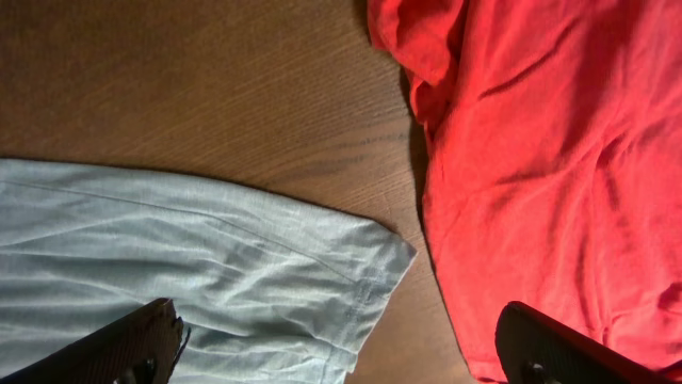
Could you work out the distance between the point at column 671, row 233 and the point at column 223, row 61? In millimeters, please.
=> Approximately 354 mm
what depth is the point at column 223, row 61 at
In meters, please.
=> Approximately 0.192 m
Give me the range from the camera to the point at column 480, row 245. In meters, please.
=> Approximately 0.256 m
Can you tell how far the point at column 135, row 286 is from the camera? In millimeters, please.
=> Approximately 235 mm
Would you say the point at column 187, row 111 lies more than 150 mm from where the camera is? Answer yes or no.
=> Yes
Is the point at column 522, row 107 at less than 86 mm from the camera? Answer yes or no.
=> No
